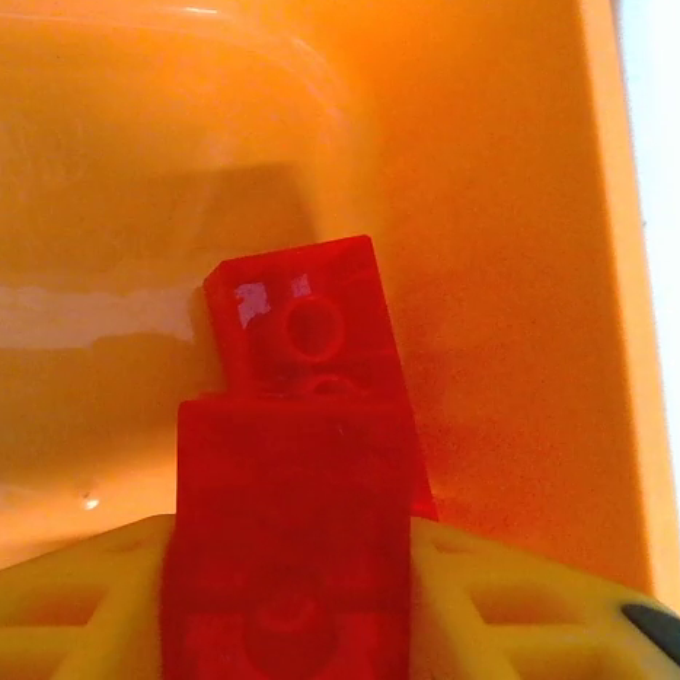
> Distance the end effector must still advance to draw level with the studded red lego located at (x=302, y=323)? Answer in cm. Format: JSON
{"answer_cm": 3}
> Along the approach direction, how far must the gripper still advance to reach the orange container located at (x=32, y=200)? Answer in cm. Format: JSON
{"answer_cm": 5}
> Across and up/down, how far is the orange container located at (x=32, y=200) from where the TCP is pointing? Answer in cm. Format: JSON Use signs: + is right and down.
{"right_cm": -5, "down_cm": -4}
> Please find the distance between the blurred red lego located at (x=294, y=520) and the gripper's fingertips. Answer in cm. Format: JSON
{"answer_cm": 2}
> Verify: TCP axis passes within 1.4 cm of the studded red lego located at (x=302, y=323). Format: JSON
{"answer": false}
